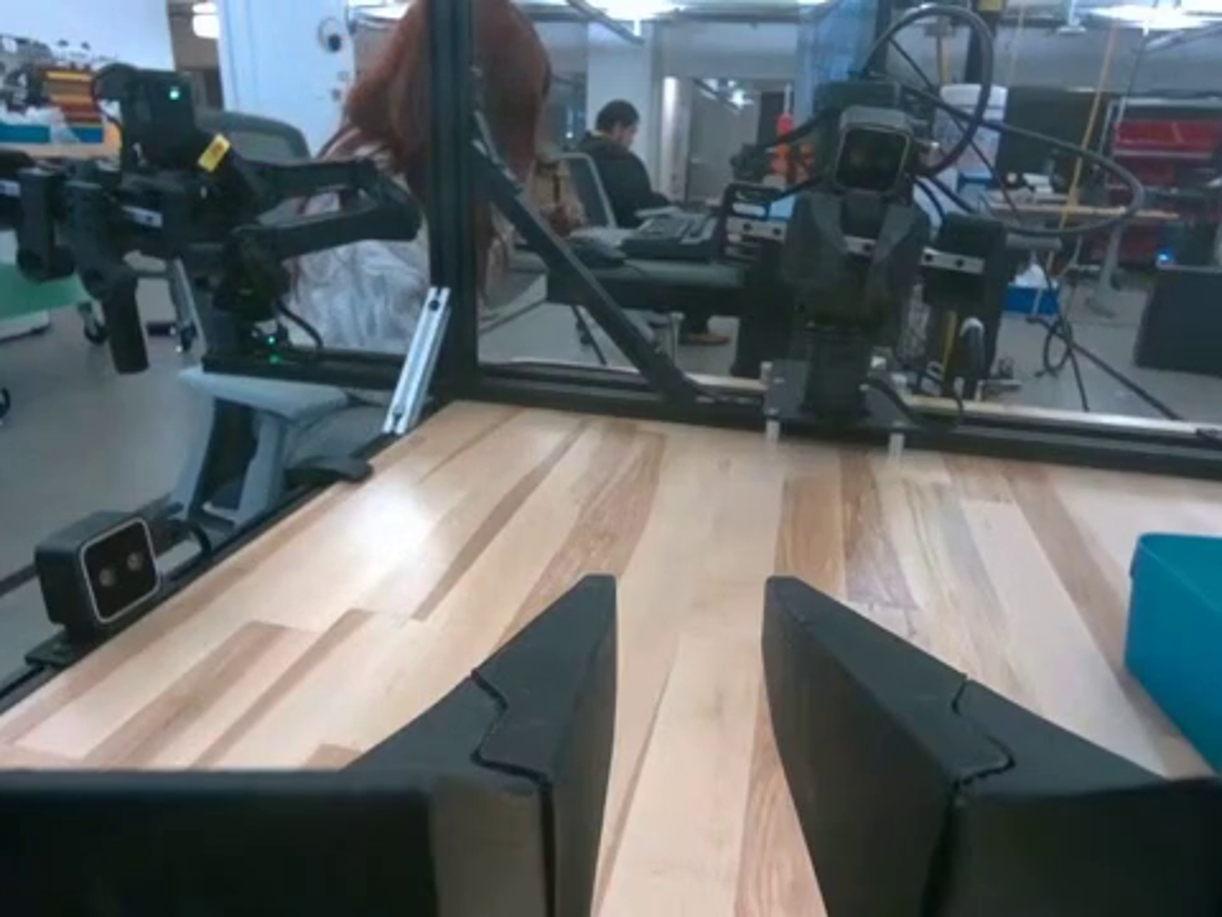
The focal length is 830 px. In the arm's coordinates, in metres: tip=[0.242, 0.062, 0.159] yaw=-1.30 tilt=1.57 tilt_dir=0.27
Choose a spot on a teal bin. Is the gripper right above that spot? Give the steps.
Teal bin: pixel (1197, 625)
Where the gripper would land: below the image
Error right in the image ≈ 0.260 m
Error up in the image ≈ 0.218 m
Image right, in the arm's axes = (cos(yaw), sin(yaw)) = (cos(-1.30), sin(-1.30)) = (0.267, -0.964)
Image up, in the arm's axes = (-sin(yaw), cos(yaw)) = (0.964, 0.267)
Move = error right × image right + error up × image up = 0.260 × (0.267, -0.964) + 0.218 × (0.964, 0.267) = (0.280, -0.192) m
New position = tip + move = (0.242, 0.062) + (0.280, -0.192) = (0.522, -0.130) m
Length of the move = √(0.280² + (-0.192)²) = 0.340 m
Lined up (within 0.02 m)? 0.340 ≥ 0.02, so no
